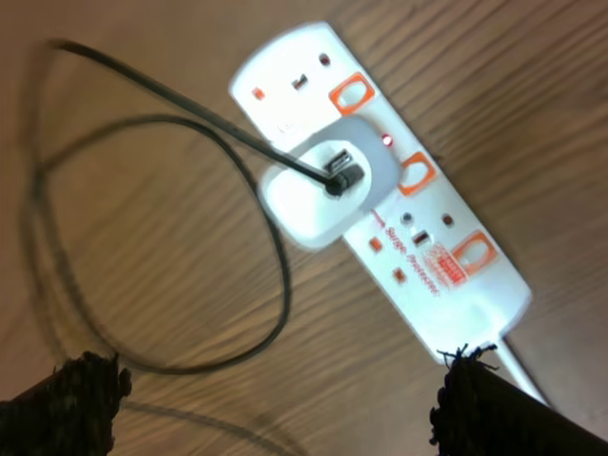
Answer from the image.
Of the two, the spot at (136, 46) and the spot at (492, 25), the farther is the spot at (136, 46).
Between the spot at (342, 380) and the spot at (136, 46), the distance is 267 millimeters.
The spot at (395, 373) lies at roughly 279 millimeters from the camera.
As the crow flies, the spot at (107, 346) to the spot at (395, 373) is 229 millimeters.
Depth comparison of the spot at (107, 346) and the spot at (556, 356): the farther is the spot at (107, 346).
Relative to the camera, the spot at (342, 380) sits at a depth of 289 millimeters.
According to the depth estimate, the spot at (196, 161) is 276 millimeters from the camera.
